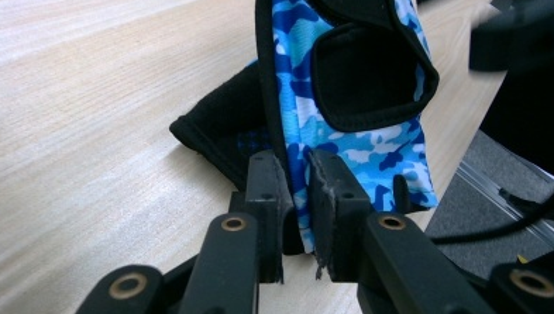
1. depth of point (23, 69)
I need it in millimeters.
132 mm
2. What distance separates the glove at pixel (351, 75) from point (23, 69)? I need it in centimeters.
14.3 cm
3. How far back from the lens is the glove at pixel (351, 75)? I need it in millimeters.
117 mm
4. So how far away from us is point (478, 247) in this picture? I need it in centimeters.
107.1 cm
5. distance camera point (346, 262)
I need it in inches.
2.8 in
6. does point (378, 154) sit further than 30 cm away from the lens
No
